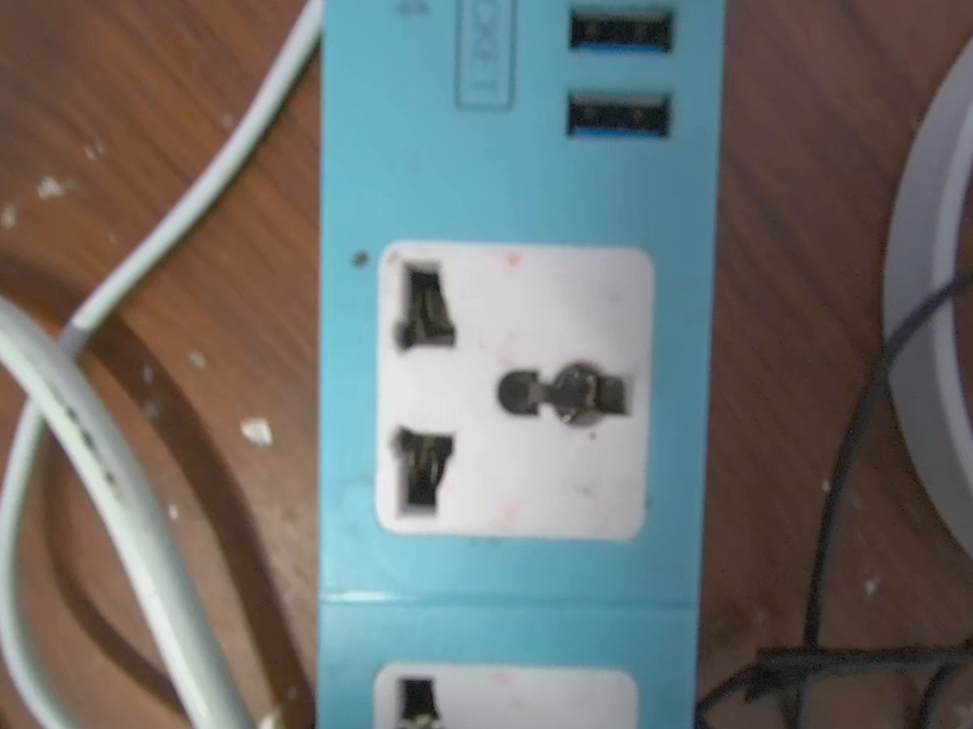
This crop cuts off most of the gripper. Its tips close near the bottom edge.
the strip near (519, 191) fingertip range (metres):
0.083
